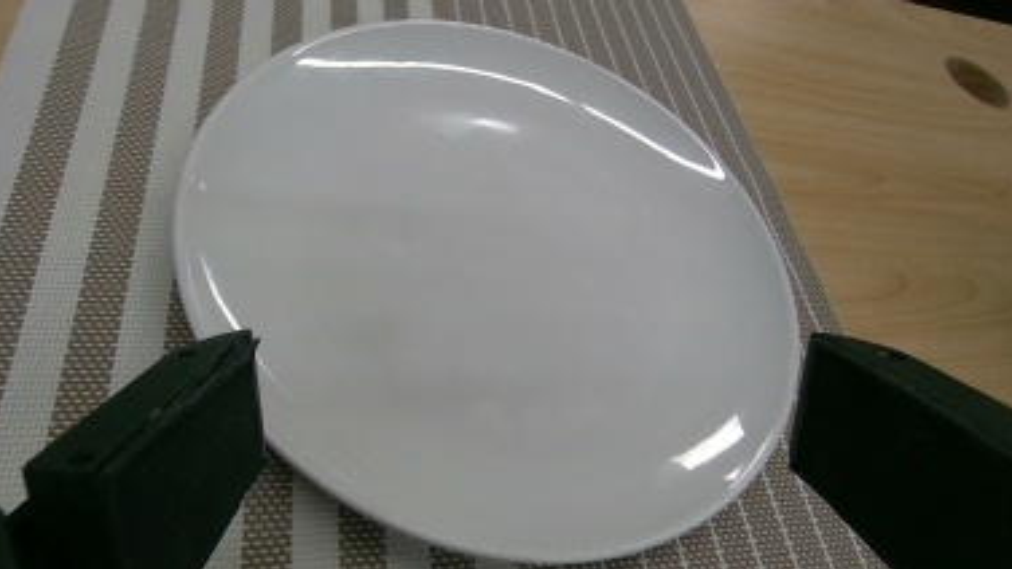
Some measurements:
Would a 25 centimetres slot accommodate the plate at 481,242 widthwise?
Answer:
Yep.
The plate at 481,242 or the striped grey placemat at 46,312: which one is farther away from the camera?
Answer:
The plate.
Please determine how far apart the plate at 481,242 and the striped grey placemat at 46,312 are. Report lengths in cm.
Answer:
~12.8 centimetres.
